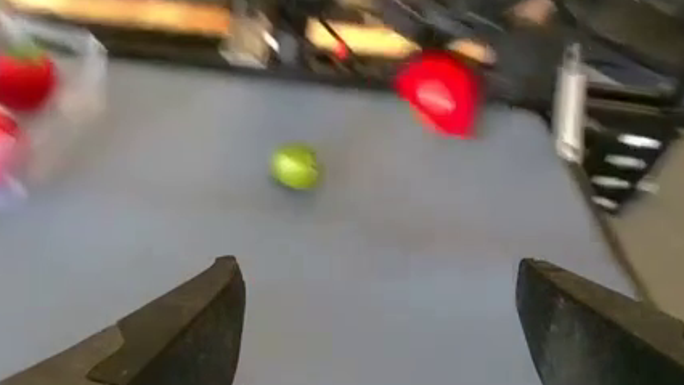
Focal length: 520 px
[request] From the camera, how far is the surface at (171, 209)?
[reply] I'd say 0.497 m.
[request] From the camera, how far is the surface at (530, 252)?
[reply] I'd say 0.535 m.
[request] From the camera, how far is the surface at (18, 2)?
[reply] I'd say 0.704 m.
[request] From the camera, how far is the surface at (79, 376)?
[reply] I'd say 0.060 m.
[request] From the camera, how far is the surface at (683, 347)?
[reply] I'd say 0.067 m.
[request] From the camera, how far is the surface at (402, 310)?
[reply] I'd say 0.457 m.
